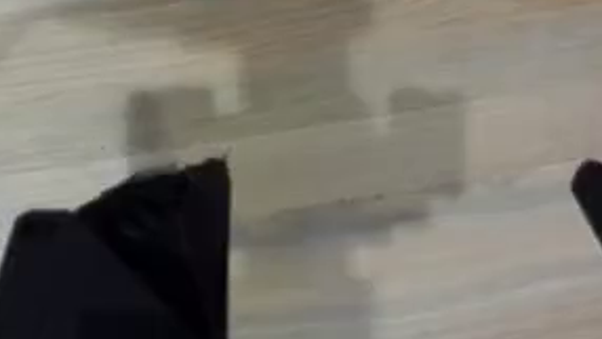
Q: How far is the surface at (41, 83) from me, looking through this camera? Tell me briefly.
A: Roughly 16.6 inches from the viewpoint.
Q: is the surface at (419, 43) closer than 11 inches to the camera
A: No
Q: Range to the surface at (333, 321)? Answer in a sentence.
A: I'd say 18.4 inches.
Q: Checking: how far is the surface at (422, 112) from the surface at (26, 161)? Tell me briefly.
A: 9.1 inches or so.
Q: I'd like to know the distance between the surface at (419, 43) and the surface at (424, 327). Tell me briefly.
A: Around 6.7 inches.
